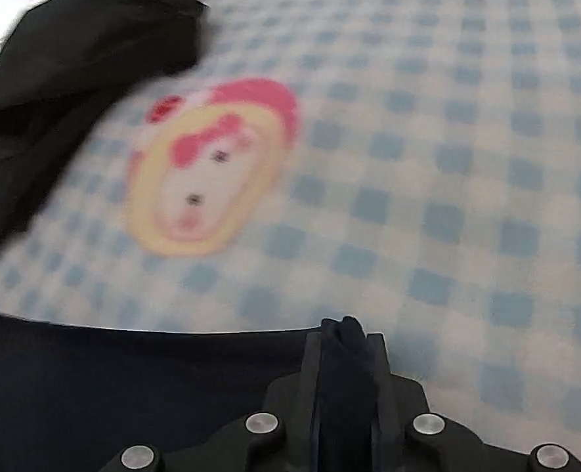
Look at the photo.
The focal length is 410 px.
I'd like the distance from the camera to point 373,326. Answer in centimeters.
13.2 cm.

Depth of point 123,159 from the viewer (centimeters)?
24.2 cm.

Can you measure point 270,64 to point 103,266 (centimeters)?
15.5 cm.

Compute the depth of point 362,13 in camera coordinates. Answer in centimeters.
24.1 cm.

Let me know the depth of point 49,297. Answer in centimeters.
20.0 cm.

